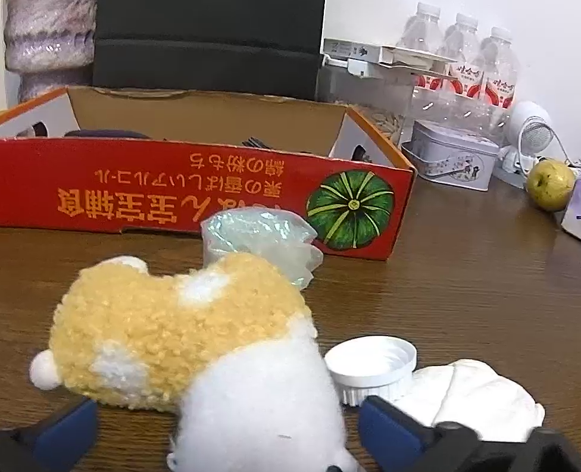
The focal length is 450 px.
Query: Estimate the distance from the camera to the surface at (83, 283). (in centimeters) Leave out the unit.
Result: 15.5
Query: At what distance from the camera does the surface at (149, 454) appear, in centimeters? Leave out the unit.
Result: 14.5
Query: From the camera's point of view, which is nearer: the surface at (493, 38) or the surface at (155, 75)?
Result: surface at (155, 75)
Query: Find the distance between the surface at (279, 460) and the camera. (in centimeters) Leave out the unit.
Result: 10.7
Query: How far does the camera sit from the surface at (274, 357), in centimeters? Leave out the unit.
Result: 13.6
Query: Is the surface at (548, 76) out past 40 cm from the camera?
Result: Yes.
Query: How far is the surface at (155, 75) from the surface at (493, 38), in centimeters? Leave out the unit.
Result: 47.3
